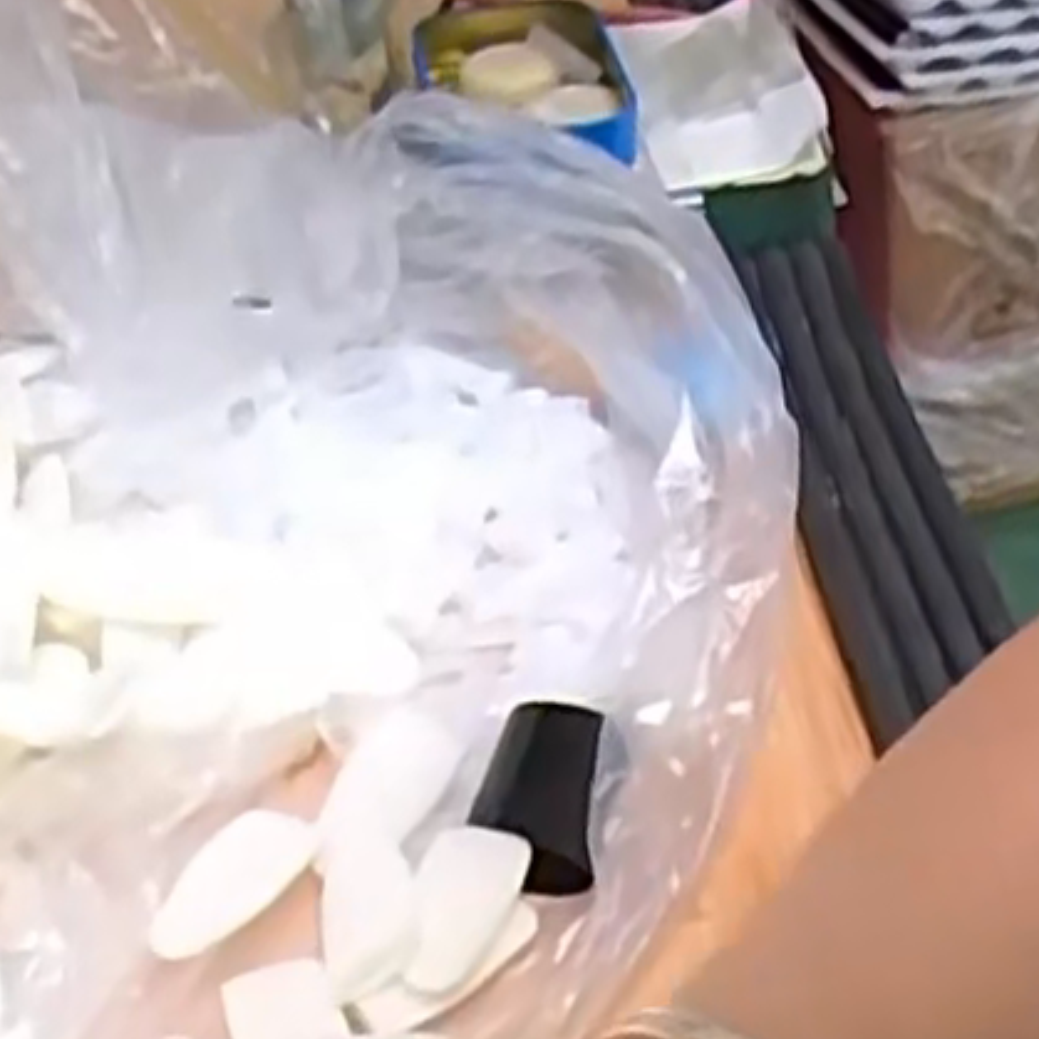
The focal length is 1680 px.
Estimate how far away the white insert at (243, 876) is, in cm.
38.3
